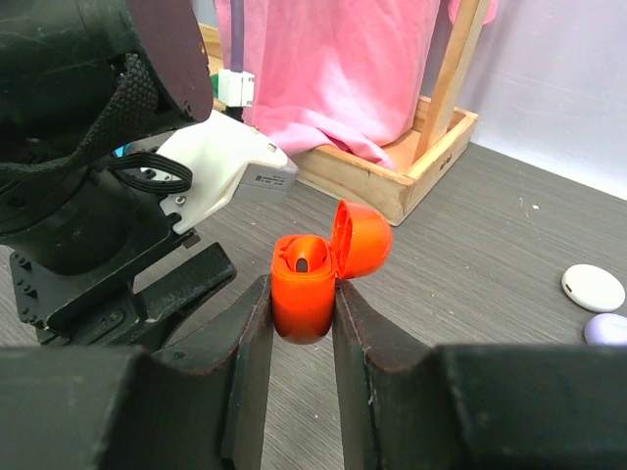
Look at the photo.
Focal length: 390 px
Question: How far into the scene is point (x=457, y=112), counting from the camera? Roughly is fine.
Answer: roughly 517 millimetres

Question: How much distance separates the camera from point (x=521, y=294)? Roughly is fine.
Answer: roughly 351 millimetres

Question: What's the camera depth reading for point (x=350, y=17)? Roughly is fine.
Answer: roughly 427 millimetres

